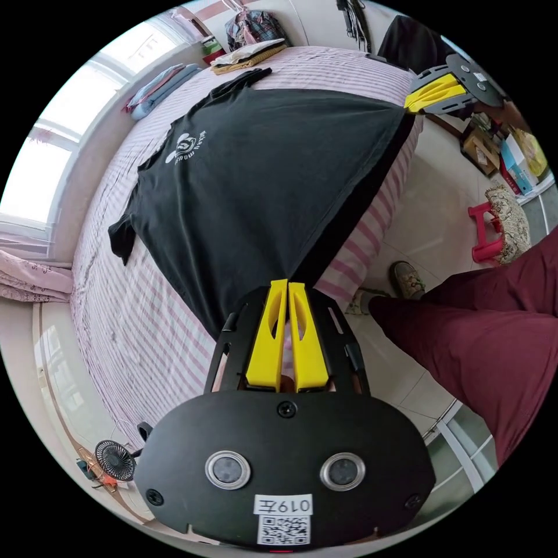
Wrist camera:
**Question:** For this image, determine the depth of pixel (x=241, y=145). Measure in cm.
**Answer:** 28.6

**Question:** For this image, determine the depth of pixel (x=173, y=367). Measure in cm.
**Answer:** 33.2

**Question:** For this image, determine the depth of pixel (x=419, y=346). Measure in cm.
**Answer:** 30.0

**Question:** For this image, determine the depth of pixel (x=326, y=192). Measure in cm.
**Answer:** 23.0

